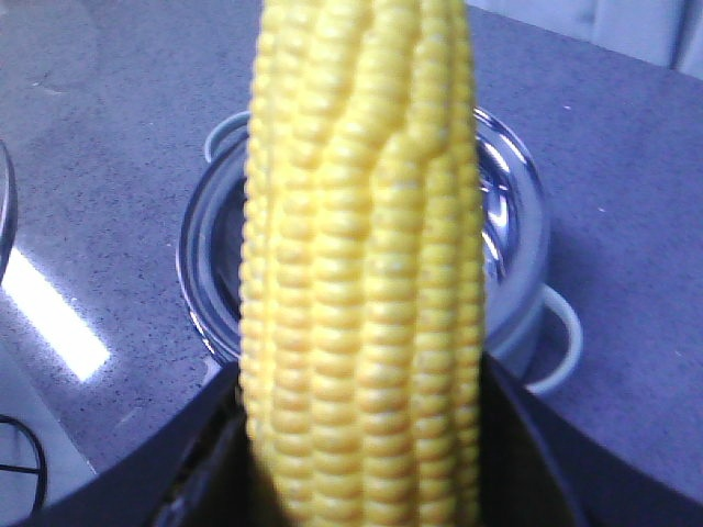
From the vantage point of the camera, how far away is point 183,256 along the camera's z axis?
0.352m

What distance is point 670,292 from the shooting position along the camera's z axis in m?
0.425

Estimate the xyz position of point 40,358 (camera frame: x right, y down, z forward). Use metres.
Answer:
(-0.275, 0.096, 0.487)

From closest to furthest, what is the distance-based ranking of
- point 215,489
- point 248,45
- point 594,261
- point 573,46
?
point 215,489
point 594,261
point 573,46
point 248,45

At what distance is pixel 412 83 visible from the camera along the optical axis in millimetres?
86

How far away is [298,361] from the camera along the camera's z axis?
0.273 ft

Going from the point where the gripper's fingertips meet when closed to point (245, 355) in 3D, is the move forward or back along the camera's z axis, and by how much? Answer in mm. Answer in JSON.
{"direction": "back", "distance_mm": 24}

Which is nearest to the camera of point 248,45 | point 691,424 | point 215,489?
point 215,489

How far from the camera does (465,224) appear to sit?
0.091 meters

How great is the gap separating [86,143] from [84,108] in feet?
0.233

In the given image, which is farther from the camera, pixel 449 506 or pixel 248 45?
pixel 248 45

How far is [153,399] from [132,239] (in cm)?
17.9

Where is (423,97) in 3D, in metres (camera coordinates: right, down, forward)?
(0.012, -0.025, 0.087)

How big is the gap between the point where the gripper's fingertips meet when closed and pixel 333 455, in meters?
0.035

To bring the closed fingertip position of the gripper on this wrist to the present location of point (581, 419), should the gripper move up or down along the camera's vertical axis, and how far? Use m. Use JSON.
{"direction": "down", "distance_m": 0.087}

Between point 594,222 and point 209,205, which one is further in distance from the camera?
point 594,222

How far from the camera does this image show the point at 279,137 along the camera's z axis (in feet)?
0.284

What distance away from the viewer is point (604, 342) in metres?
0.411

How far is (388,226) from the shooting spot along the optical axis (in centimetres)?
8.4

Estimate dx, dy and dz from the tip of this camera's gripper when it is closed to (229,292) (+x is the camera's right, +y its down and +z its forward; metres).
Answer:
(-0.081, -0.005, 0.237)

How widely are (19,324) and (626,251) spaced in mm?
548

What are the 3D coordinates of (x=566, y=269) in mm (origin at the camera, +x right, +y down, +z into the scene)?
(181, 16, 452)

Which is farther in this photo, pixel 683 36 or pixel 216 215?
pixel 683 36

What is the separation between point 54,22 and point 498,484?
0.973 metres

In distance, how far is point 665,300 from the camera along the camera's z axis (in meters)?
0.423

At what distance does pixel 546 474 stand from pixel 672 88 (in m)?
0.598

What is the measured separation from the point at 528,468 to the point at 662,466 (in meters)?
0.353
